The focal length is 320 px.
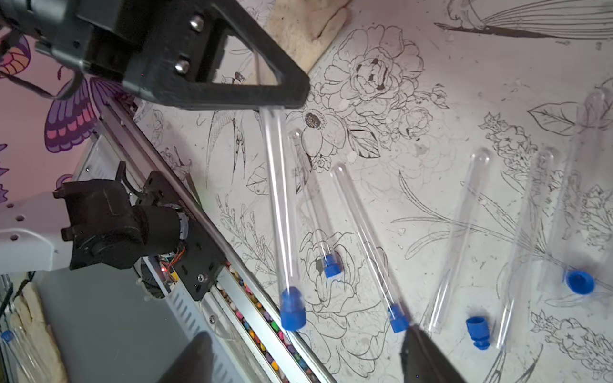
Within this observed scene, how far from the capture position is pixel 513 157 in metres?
0.27

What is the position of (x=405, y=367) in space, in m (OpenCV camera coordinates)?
(0.030, 0.049, 0.101)

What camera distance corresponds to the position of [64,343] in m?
0.60

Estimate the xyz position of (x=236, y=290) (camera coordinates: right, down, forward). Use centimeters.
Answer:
(-8.7, 11.4, 41.2)

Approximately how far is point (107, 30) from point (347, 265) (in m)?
0.28

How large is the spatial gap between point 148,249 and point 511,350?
39.6cm

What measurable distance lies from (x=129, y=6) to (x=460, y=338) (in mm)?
318

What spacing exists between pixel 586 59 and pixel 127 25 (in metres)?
0.32

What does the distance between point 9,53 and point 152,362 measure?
483 mm

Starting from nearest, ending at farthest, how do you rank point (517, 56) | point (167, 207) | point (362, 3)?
1. point (517, 56)
2. point (362, 3)
3. point (167, 207)

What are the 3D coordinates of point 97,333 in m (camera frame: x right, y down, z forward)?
(-0.349, 0.218, 0.556)

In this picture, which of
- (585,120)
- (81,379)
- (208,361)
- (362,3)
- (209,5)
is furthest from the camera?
(81,379)

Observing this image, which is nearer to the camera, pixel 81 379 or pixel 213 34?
pixel 213 34

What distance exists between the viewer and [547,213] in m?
0.26

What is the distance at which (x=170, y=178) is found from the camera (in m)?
0.50

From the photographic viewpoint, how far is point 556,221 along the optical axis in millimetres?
249

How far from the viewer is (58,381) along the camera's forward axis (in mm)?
583

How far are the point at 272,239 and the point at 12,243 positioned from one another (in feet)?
0.80

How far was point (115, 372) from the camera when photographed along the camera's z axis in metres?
0.52

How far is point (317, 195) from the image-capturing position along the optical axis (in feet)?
1.19

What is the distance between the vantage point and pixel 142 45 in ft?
0.48

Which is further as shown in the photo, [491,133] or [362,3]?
[362,3]

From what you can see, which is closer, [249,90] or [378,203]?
[249,90]
